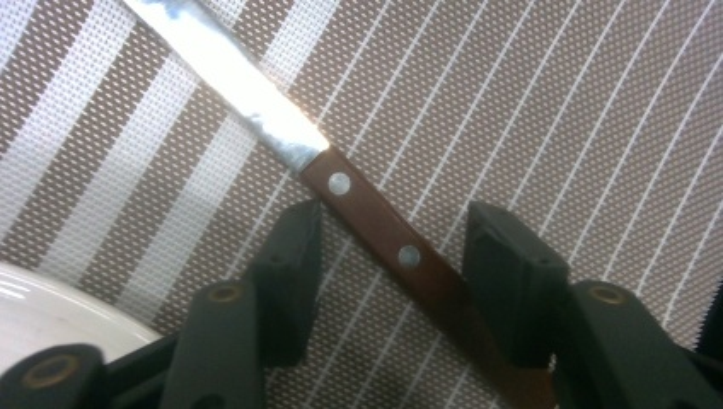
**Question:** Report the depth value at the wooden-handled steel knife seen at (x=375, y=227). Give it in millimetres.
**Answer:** Approx. 108 millimetres.

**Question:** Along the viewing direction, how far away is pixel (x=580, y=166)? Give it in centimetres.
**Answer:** Approx. 12.0 centimetres.

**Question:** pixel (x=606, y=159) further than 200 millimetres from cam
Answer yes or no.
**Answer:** No.

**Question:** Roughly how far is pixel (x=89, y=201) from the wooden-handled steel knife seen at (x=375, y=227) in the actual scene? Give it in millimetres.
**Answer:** Approx. 82 millimetres.

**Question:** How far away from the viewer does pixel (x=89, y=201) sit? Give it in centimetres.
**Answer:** Approx. 10.5 centimetres.

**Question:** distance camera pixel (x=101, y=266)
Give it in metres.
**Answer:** Approx. 0.105 metres.

